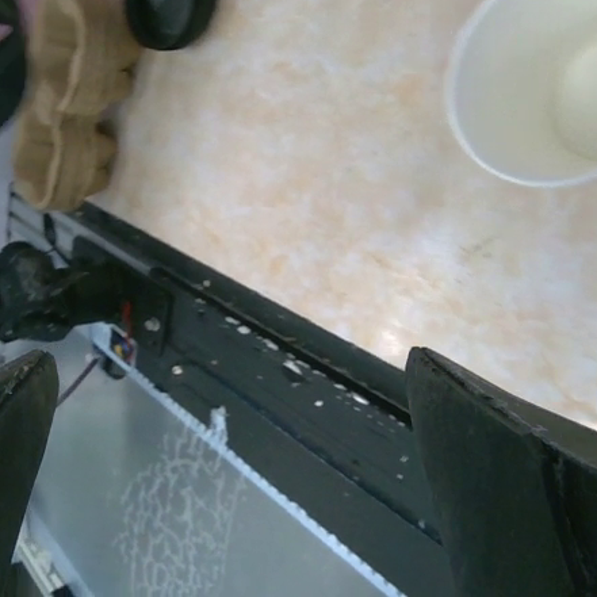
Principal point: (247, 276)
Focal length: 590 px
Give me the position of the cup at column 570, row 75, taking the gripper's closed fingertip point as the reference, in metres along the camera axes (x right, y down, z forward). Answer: 0.173, -0.126, 0.154
